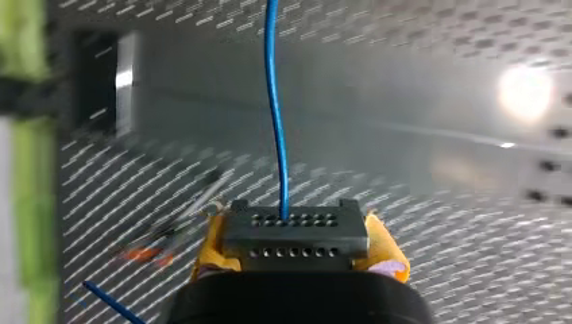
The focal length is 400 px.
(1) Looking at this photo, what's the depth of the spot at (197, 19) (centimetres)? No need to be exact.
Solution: 38 centimetres
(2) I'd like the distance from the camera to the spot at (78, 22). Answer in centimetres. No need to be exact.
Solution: 40 centimetres
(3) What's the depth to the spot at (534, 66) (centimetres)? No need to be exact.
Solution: 35 centimetres
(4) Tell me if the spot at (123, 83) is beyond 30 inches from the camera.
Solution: no
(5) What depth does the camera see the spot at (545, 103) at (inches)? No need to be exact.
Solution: 14 inches
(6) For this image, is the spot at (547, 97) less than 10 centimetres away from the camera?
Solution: no
